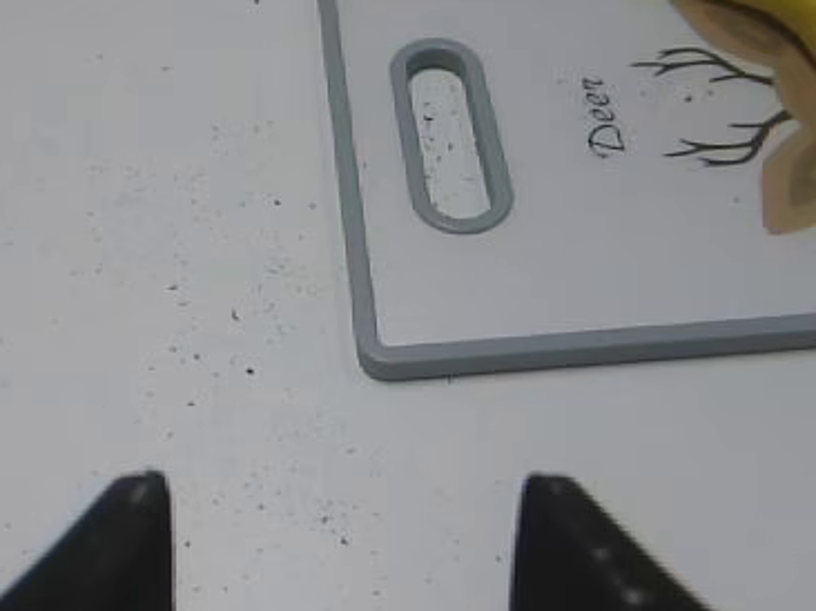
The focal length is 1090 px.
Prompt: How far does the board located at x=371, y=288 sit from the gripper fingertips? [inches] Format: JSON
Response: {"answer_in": 11.3}

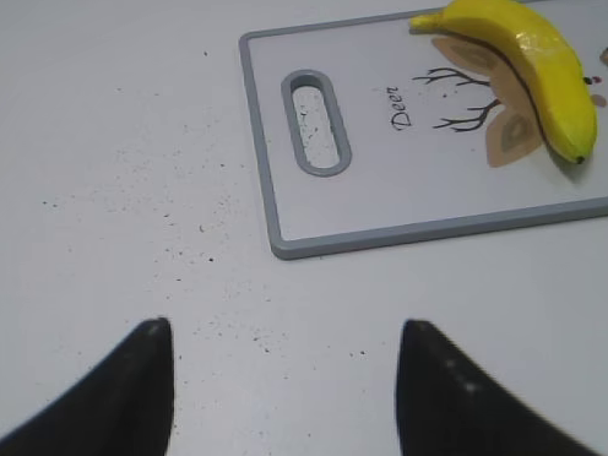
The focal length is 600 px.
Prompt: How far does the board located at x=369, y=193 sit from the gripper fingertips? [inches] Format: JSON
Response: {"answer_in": 11.7}

